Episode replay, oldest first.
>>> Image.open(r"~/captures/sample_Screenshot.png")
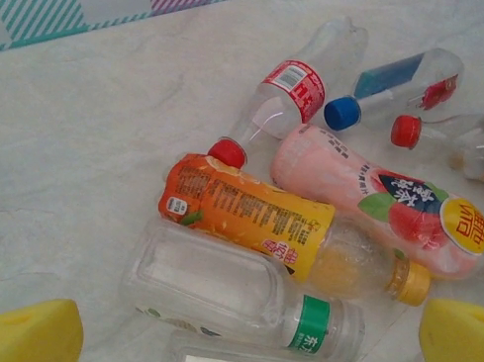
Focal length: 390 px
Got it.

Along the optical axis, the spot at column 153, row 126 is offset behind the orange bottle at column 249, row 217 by 11 centimetres.
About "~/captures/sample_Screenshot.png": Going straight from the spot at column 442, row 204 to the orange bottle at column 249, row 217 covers 14 centimetres.
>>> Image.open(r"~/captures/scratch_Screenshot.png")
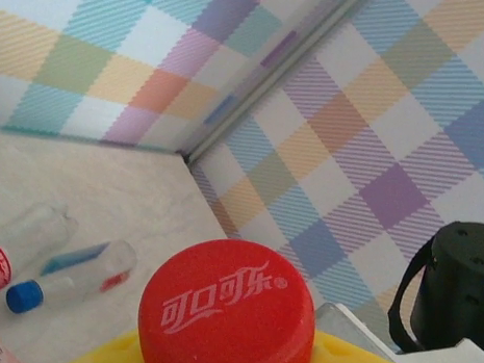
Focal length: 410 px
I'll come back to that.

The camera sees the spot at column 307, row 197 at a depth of 82 centimetres.
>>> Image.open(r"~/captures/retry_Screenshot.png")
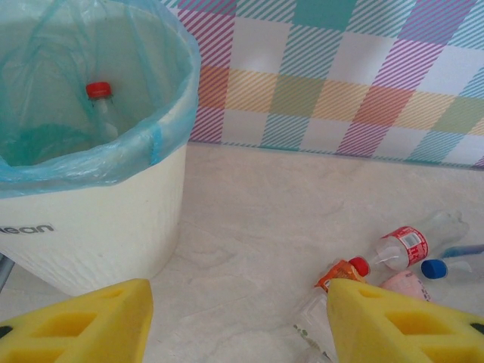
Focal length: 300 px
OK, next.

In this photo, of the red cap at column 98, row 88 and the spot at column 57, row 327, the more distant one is the red cap at column 98, row 88.
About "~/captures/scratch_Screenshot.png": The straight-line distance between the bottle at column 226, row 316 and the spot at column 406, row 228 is 72 centimetres.
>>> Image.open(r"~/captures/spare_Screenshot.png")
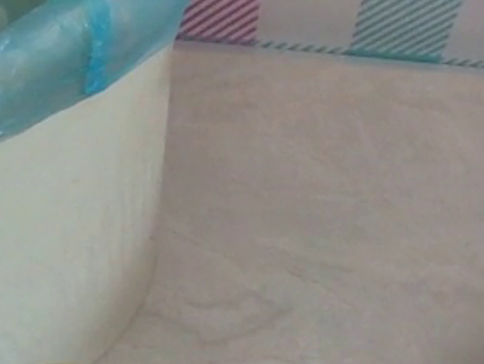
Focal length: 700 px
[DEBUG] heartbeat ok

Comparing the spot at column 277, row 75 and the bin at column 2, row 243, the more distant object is the spot at column 277, row 75.
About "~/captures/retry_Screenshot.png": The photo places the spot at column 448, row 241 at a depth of 50 centimetres.
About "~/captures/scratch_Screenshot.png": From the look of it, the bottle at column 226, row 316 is 6 centimetres from the camera.
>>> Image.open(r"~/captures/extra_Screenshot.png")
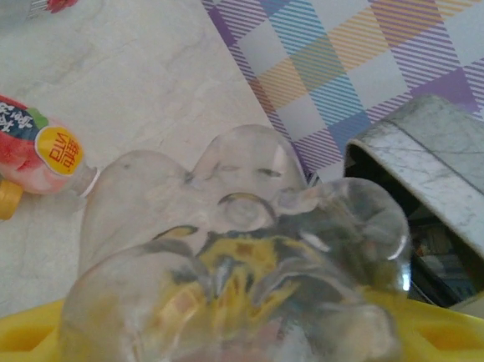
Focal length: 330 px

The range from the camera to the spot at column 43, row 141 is 26 centimetres.
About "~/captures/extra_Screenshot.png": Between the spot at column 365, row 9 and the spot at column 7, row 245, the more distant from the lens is the spot at column 365, row 9.
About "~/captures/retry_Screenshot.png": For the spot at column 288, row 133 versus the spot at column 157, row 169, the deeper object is the spot at column 288, row 133.
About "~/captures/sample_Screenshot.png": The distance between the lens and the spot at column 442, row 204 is 28 centimetres.
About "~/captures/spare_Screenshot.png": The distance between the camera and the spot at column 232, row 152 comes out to 55 centimetres.
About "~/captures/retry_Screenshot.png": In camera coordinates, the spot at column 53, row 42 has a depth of 35 centimetres.
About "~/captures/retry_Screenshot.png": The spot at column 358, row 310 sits 7 centimetres from the camera.
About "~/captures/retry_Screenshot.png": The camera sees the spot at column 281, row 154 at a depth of 64 centimetres.
